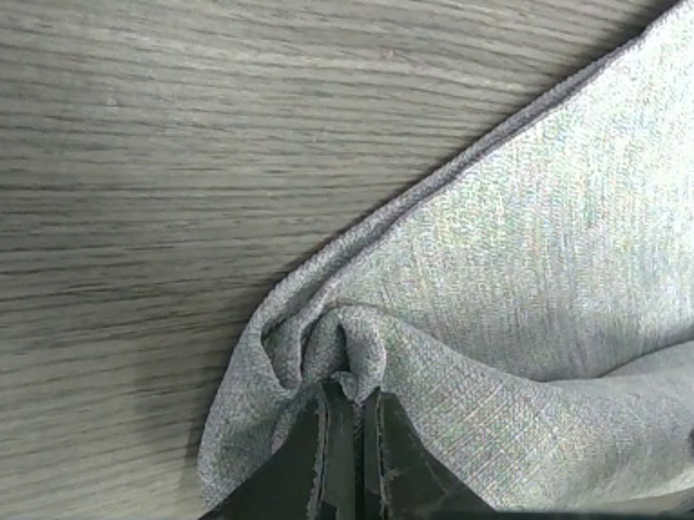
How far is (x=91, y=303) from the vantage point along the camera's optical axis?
0.116 m

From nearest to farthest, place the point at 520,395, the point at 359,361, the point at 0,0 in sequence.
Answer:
the point at 0,0 → the point at 359,361 → the point at 520,395

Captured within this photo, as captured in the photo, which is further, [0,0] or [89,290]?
[89,290]

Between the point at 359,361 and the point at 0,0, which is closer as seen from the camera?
the point at 0,0

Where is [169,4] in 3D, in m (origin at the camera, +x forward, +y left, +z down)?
(0.102, 0.025, -0.035)

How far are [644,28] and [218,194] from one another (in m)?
0.111

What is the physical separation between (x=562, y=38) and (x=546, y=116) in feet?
0.053

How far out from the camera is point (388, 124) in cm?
13.5

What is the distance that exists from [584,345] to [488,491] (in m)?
0.065

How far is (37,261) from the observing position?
0.107m

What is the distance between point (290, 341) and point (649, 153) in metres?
0.110

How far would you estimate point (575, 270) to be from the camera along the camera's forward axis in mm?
187

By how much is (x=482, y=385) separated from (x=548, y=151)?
55 mm

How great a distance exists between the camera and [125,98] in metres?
0.104

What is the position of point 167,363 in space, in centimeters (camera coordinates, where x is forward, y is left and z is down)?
(13.1, 3.3, 1.9)

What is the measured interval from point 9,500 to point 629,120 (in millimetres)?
158

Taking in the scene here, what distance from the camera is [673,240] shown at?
208 mm

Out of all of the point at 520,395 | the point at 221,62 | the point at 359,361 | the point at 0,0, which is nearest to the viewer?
the point at 0,0

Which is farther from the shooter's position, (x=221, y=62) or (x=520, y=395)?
(x=520, y=395)

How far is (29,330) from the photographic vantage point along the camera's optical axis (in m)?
0.112

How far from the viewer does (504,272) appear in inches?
6.74

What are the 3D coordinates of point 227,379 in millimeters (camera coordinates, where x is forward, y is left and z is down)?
(138, 23, 23)

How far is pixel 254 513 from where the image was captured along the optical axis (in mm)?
78
